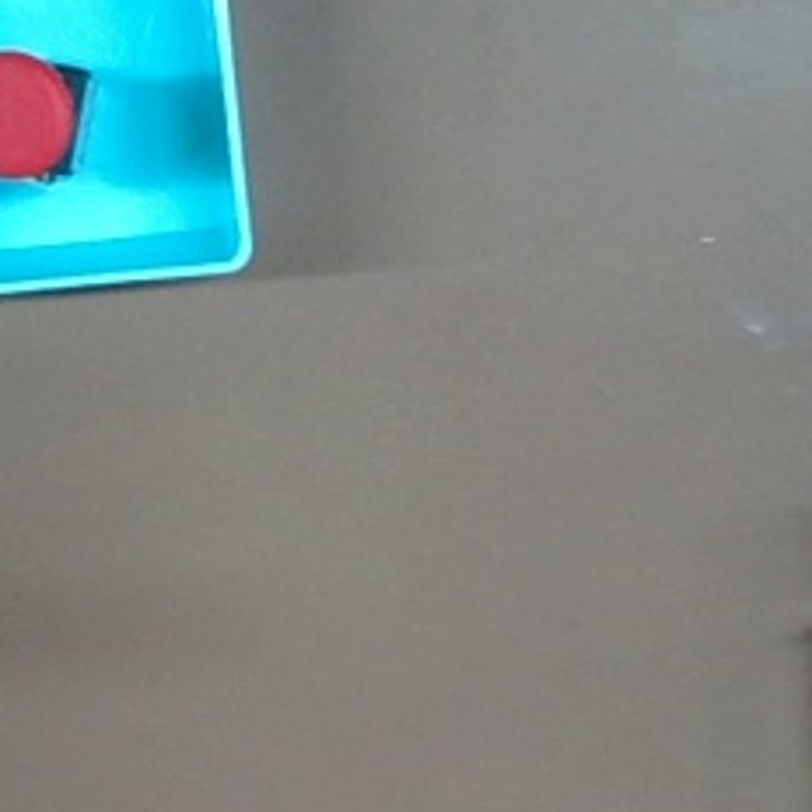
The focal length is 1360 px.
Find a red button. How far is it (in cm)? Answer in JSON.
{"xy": [12, 96], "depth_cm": 42.4}
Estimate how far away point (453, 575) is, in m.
0.546
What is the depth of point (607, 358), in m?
0.521
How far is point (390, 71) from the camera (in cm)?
49.4
